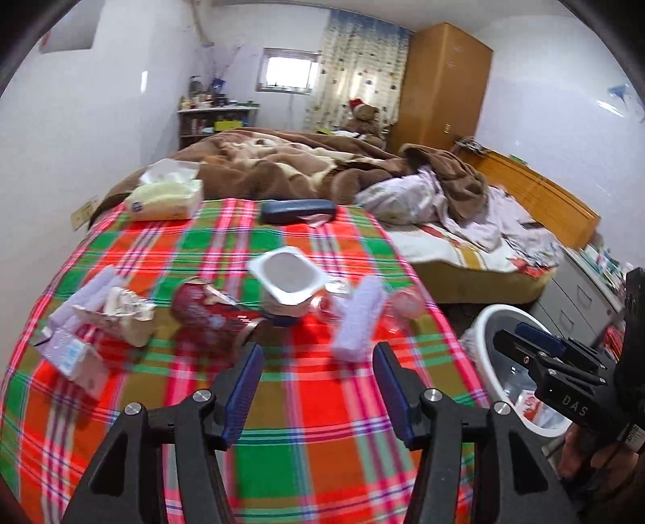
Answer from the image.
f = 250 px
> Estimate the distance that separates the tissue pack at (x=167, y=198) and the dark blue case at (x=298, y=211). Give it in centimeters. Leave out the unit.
23.6
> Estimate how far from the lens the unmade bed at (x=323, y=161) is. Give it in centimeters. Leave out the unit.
83.4
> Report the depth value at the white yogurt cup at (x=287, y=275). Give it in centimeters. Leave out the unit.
23.9
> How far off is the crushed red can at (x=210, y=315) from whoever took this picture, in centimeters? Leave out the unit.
18.6
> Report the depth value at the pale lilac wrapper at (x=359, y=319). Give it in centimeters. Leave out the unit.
23.8
